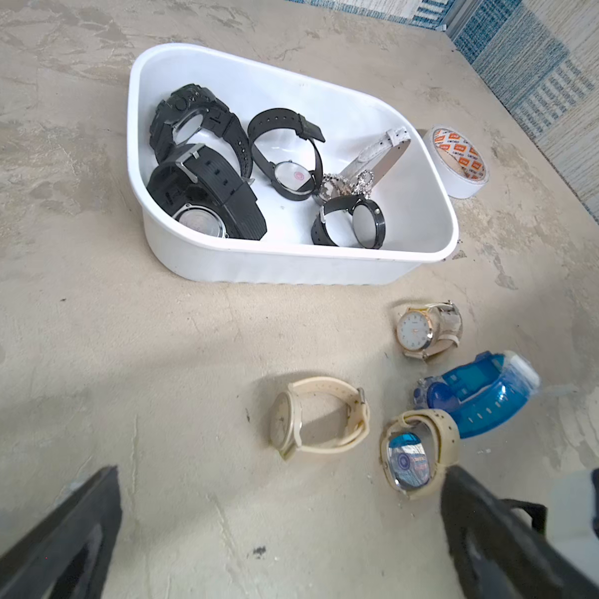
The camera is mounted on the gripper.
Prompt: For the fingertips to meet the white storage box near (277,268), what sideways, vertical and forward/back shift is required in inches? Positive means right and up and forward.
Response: [-0.1, 0.2, 5.2]

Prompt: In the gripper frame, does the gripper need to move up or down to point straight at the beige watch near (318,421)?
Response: down

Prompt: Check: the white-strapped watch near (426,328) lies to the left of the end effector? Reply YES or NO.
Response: NO

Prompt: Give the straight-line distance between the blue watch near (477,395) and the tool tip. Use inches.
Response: 6.6

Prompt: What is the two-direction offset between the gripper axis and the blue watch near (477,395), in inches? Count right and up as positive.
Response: [4.8, -2.4]

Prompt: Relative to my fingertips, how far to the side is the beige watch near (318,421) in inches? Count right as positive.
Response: 0.9

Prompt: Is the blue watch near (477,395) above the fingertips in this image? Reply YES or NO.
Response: YES

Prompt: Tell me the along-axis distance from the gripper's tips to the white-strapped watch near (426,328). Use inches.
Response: 6.1

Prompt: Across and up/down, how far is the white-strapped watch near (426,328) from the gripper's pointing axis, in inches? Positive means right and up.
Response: [4.3, -2.0]

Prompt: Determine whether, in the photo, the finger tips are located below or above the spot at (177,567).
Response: above

